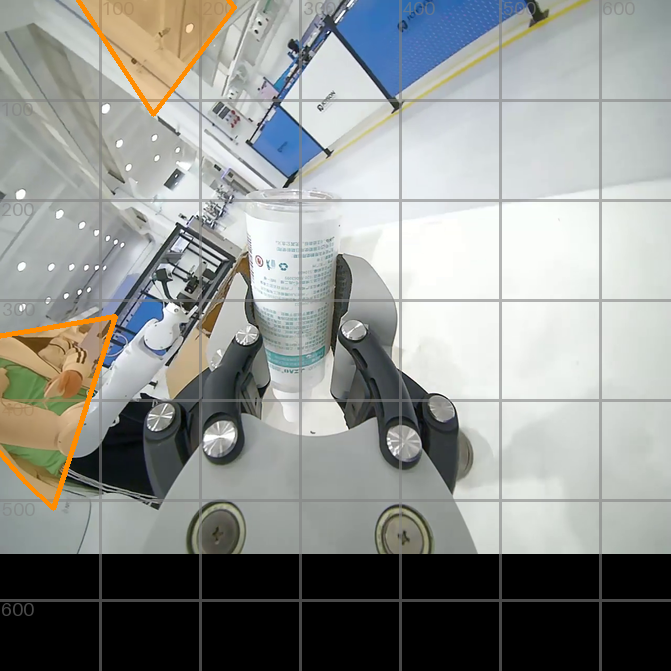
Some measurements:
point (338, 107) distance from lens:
3.37 m
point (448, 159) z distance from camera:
1.66 m
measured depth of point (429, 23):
2.08 m
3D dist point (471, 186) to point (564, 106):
0.60 m
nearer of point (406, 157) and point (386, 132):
point (406, 157)
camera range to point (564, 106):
1.14 m
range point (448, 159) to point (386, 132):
1.41 m
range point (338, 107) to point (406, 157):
1.83 m
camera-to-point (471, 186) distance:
1.37 m
